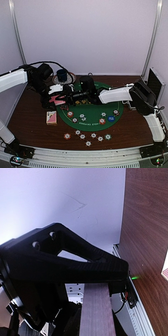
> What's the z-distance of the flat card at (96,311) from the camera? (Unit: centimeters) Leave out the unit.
7.0
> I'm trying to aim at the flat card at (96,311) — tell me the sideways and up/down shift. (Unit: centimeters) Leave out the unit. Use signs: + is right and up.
(0.1, 2.3)
